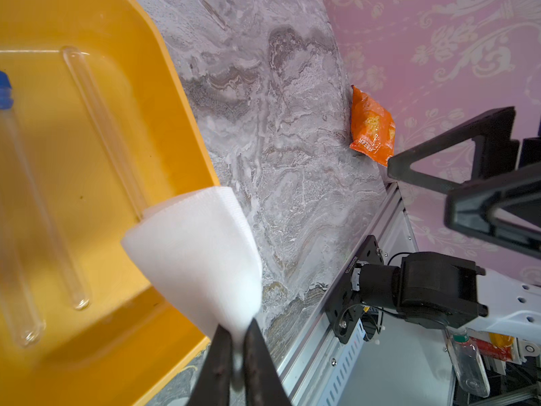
If the robot turns its camera a little to the left, does the glossy yellow plastic tray at pixel (109, 351) move toward the middle of the view?

Yes.

Which way should the gripper drift, right or left, to bump into the glossy yellow plastic tray at pixel (109, 351)?

Left.

